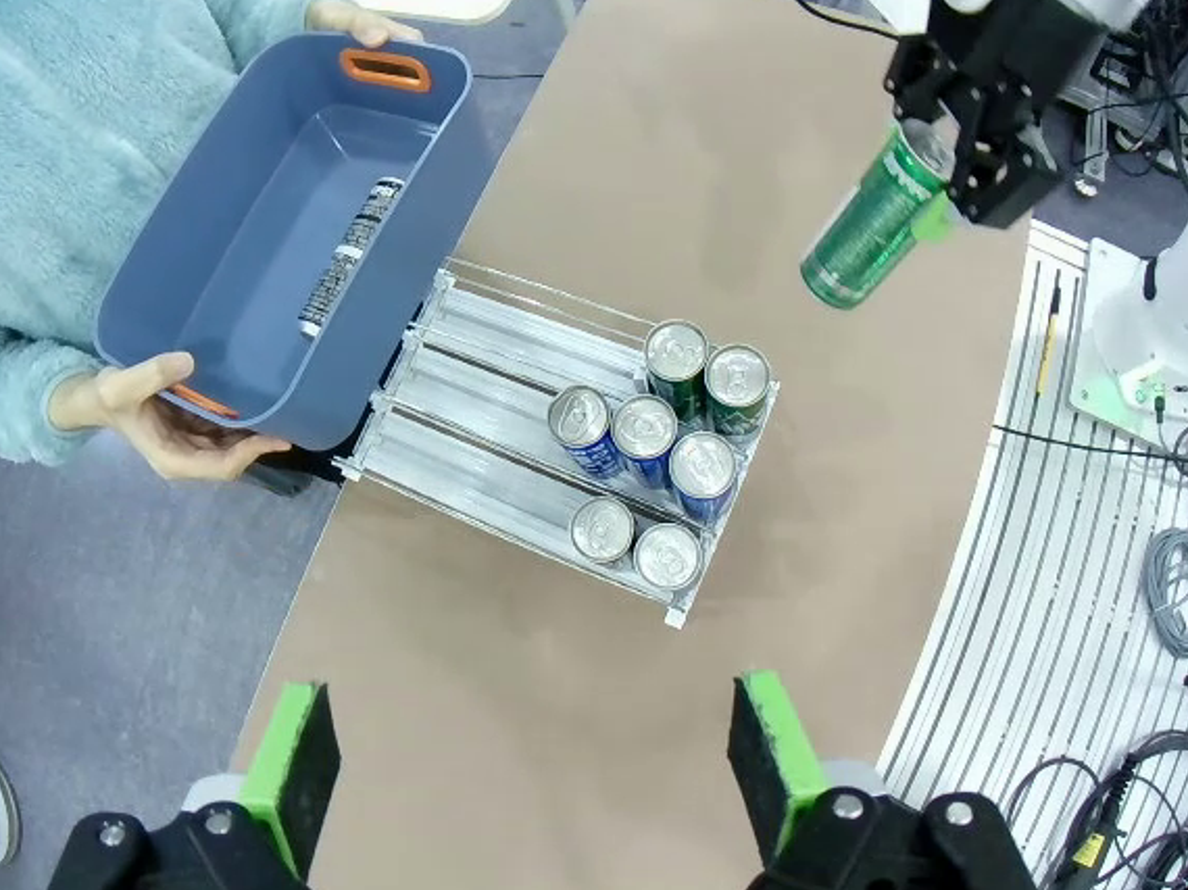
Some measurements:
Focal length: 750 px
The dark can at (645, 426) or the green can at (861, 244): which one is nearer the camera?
The green can.
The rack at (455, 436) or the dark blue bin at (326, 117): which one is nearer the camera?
The dark blue bin.
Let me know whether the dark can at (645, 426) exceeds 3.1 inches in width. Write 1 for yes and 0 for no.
0
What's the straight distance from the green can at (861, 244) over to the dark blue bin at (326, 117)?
About 18.9 inches.
